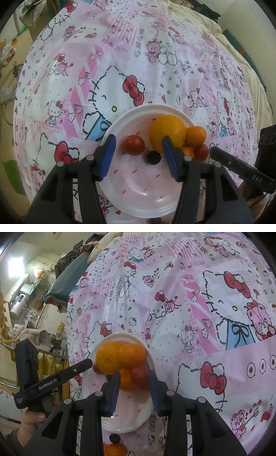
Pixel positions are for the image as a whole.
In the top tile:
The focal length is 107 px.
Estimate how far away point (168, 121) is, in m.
0.14
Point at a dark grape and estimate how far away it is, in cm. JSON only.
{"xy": [154, 157], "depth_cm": 15.2}
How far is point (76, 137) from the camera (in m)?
0.12
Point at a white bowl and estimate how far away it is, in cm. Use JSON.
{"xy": [148, 201], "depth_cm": 12.9}
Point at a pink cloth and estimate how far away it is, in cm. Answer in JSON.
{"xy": [120, 69], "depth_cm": 18.7}
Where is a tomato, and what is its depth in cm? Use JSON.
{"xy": [134, 144], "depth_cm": 14.4}
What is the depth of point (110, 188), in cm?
11.3
